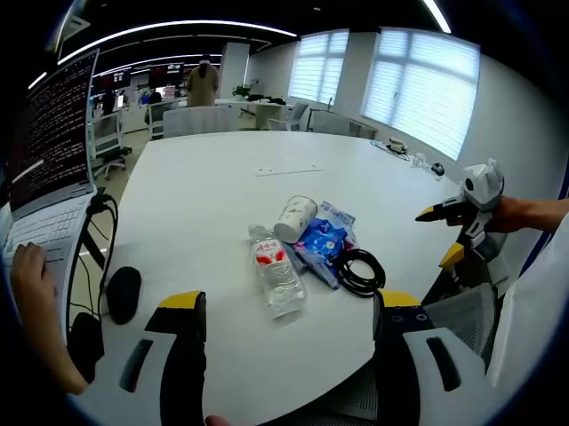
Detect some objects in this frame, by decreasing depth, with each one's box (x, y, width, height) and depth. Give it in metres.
1. green potted plant: [232, 85, 19, 15], 2.946 m
2. gray office chair: [268, 102, 41, 29], 2.642 m
3. gray office chair: [310, 110, 67, 28], 1.765 m
4. gray office chair: [148, 99, 31, 41], 1.742 m
5. black computer mouse: [431, 162, 14, 15], 1.309 m
6. gray office chair: [163, 105, 76, 33], 1.030 m
7. blue plastic package: [294, 218, 54, 71], 0.366 m
8. white paper cup: [274, 195, 43, 48], 0.350 m
9. coiled black cable: [333, 249, 53, 49], 0.300 m
10. clear plastic bottle: [249, 225, 57, 93], 0.262 m

